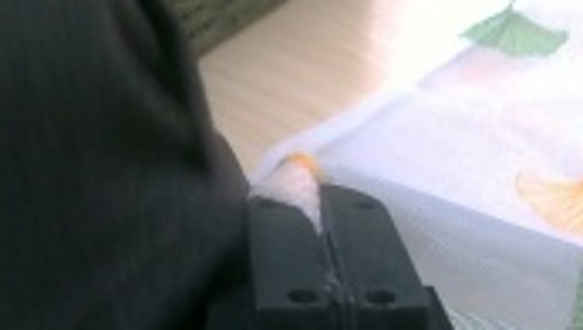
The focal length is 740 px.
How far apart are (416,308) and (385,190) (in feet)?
0.677

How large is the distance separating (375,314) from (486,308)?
0.545 ft

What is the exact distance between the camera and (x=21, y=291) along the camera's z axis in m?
0.076

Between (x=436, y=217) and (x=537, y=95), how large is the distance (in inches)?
3.42

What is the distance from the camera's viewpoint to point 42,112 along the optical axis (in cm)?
7.6

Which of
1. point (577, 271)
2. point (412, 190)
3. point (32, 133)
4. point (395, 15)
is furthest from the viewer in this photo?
point (395, 15)

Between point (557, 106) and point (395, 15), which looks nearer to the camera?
point (557, 106)

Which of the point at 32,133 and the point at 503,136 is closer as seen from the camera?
the point at 32,133

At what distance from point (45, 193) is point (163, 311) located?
0.020 m

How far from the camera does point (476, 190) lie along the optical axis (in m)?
0.280

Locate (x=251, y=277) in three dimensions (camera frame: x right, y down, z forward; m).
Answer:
(-0.005, 0.014, 0.088)

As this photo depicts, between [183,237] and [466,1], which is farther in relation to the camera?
[466,1]

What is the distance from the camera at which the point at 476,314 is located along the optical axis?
23.2cm

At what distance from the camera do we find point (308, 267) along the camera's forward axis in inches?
3.46

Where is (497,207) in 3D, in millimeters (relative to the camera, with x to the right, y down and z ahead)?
(74, 16, 271)

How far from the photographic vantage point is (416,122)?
1.033 ft

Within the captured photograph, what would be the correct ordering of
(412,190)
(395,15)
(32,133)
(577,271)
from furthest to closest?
(395,15), (412,190), (577,271), (32,133)

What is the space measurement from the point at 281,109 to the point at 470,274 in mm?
126

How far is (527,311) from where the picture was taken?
23.2cm

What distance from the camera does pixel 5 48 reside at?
0.072 m

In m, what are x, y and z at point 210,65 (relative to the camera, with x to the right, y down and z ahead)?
(-0.041, -0.049, 0.367)

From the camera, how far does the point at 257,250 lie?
92 mm

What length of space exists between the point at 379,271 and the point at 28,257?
40 millimetres
